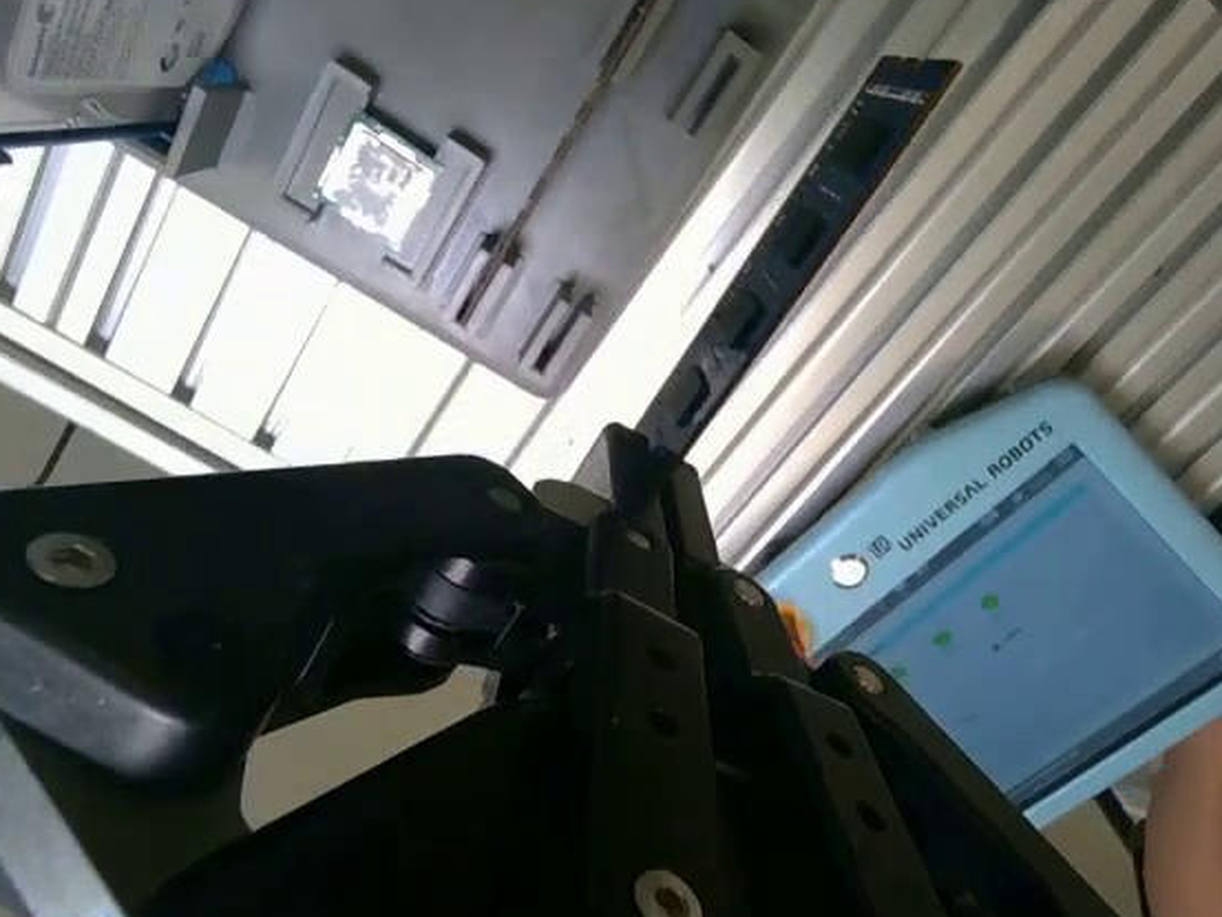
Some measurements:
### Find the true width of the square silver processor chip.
~3.6 cm

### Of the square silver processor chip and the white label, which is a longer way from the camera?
The square silver processor chip

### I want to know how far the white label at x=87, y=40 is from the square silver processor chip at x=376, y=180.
~10.9 cm

